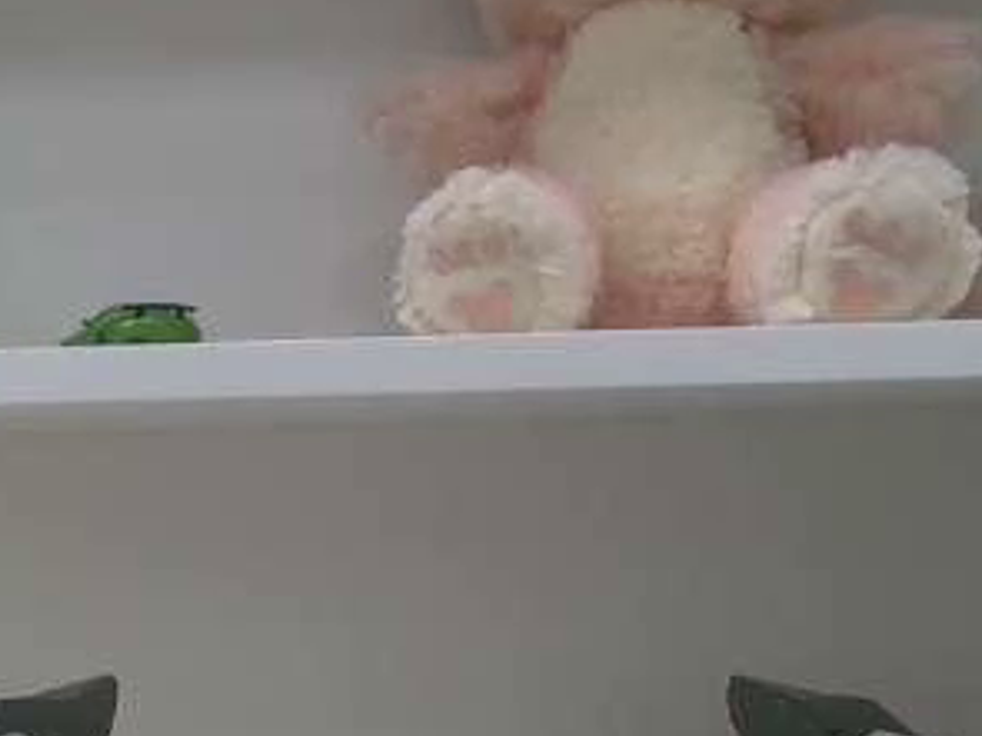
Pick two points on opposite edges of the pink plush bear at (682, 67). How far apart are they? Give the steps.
Physical span ~ 22.1 cm
Edge pixels: (426, 76), (981, 58)
Apparent span = sqrt((981 - 426)**2 + (76 - 58)**2) = 555 px
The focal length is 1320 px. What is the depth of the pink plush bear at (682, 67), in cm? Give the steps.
Distance = focal length * physical span / apparent span = 1320 * 22.1 / 555 = 52.6 cm
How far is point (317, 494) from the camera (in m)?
0.65
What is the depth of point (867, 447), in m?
0.64
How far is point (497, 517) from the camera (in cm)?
64.5
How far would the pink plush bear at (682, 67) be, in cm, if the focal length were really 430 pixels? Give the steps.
Distance = focal length * physical span / apparent span = 430 * 22.1 / 555 = 17.1 cm
